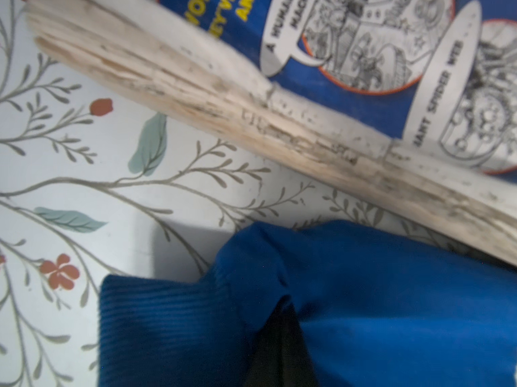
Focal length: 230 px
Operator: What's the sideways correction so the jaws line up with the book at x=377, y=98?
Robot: Right 3 centimeters.
